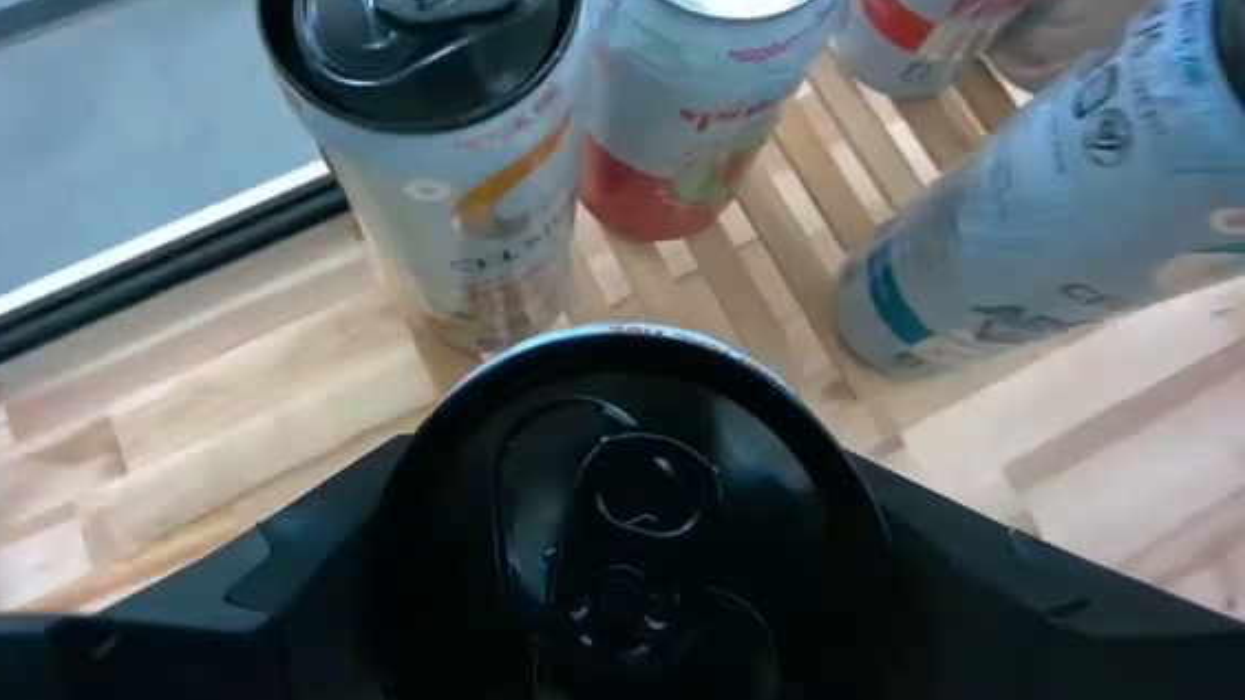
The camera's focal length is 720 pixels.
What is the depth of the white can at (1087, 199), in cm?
15.6
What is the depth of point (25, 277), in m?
1.31
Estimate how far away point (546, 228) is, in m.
0.17
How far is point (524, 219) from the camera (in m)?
0.15
